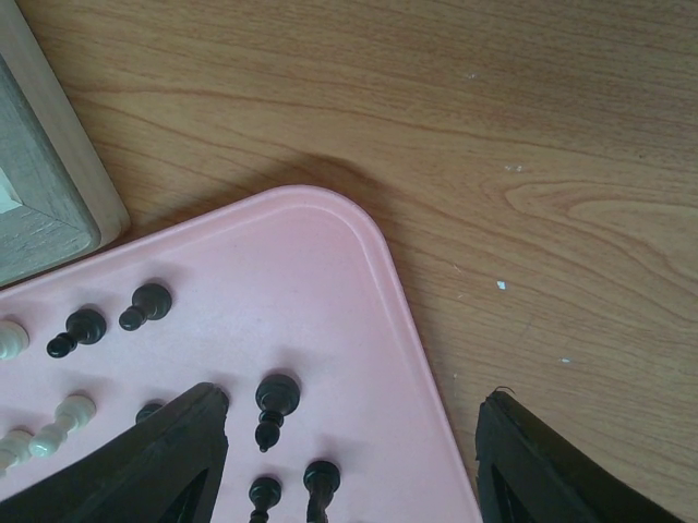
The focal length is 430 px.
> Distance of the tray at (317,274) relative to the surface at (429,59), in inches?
Roughly 3.6 in.
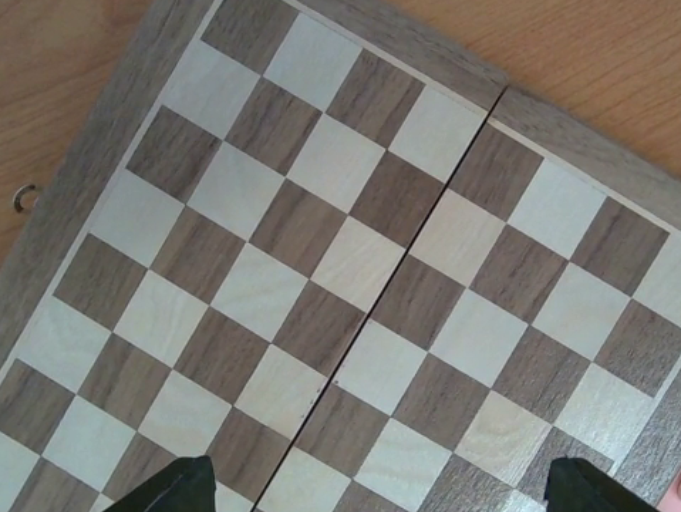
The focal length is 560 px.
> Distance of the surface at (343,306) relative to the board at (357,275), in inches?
Roughly 0.6 in.
